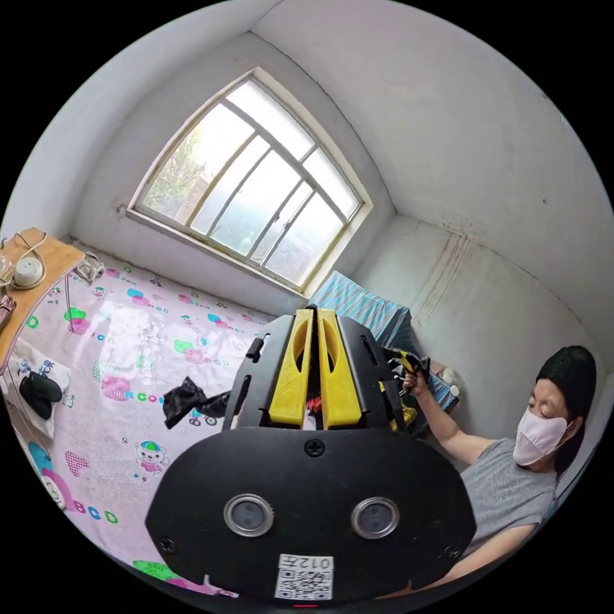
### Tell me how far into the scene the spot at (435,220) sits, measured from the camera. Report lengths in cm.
Maybe 191.1 centimeters.

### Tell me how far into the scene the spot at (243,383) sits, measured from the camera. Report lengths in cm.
Maybe 7.4 centimeters.

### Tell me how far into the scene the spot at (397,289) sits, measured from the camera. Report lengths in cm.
Maybe 218.4 centimeters.

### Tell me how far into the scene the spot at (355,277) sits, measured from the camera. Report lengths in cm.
Maybe 261.5 centimeters.

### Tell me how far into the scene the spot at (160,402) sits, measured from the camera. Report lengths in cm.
Maybe 49.8 centimeters.

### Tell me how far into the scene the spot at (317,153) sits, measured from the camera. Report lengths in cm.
Maybe 150.9 centimeters.

